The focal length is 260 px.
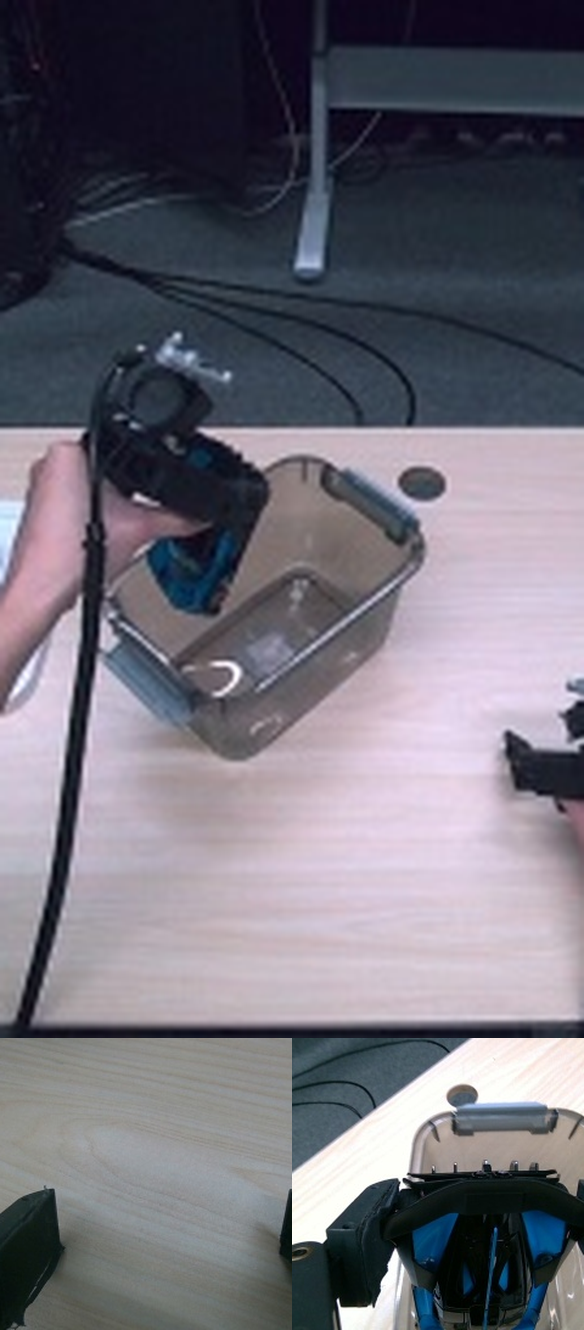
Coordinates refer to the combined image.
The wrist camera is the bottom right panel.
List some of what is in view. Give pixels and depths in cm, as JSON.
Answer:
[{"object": "black-and-blue clip", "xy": [483, 1251], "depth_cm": 9.1}]

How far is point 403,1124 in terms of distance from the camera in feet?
1.346

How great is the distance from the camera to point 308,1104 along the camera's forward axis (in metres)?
1.324

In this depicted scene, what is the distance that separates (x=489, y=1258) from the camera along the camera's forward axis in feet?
0.297

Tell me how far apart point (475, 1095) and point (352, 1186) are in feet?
0.773

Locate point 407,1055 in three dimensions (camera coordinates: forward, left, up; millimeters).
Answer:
(1381, 157, 667)

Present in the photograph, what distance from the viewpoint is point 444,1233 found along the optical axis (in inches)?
3.38

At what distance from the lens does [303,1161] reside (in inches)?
46.50

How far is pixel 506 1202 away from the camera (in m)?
0.076

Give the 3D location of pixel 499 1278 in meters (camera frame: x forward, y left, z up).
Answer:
(0.093, -0.022, -0.034)

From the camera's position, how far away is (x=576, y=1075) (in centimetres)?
40.8

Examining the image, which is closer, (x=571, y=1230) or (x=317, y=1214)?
(x=571, y=1230)

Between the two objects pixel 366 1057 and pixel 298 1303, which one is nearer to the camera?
pixel 298 1303

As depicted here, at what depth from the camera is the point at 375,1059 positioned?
1403 millimetres

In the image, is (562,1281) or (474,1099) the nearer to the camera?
(562,1281)

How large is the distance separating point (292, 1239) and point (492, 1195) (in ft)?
1.150

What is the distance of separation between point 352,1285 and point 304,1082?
156.8 centimetres

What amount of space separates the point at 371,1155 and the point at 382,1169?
31 millimetres
